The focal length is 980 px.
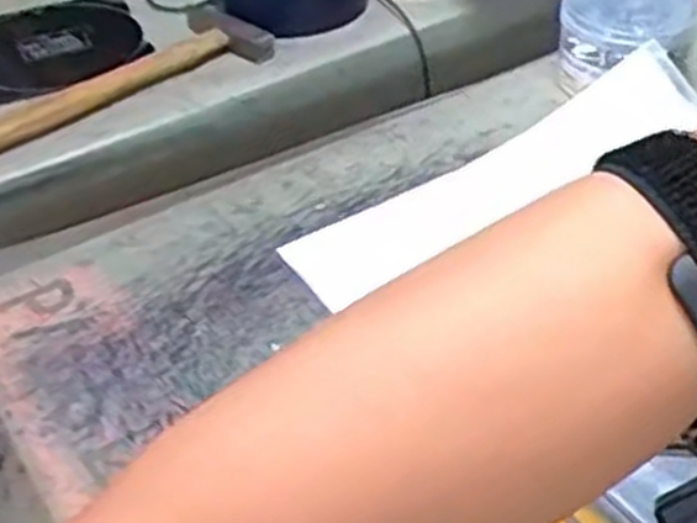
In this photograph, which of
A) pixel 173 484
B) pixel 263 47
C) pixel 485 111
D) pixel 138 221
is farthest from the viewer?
pixel 263 47

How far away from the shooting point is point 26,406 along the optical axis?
1.703 feet

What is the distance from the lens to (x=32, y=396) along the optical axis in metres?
0.53

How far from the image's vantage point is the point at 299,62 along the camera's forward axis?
79.0 centimetres

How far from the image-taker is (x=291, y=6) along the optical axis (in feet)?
2.72

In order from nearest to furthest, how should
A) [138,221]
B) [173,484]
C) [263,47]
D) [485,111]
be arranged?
[173,484], [138,221], [485,111], [263,47]

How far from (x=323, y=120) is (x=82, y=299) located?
0.866 ft

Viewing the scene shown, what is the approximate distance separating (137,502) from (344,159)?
1.580 feet

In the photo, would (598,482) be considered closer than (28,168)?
Yes

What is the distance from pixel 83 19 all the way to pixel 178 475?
712 millimetres

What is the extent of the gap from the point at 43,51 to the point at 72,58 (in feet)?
0.07

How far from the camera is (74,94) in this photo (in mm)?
698

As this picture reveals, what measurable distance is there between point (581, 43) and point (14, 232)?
43.2cm

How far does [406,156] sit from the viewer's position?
685 mm

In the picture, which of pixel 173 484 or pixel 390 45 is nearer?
pixel 173 484

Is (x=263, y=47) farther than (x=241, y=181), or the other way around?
(x=263, y=47)

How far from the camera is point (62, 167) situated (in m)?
0.69

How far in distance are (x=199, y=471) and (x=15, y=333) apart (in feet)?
1.26

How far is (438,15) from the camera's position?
34.27 inches

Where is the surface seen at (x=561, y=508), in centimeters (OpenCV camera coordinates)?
(5.0, 5.8, 22.5)

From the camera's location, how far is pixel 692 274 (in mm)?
202

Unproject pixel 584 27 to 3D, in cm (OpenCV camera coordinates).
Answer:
(18.1, -17.9, 74.1)

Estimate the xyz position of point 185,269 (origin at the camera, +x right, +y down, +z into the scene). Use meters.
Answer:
(-0.098, 0.005, 0.596)
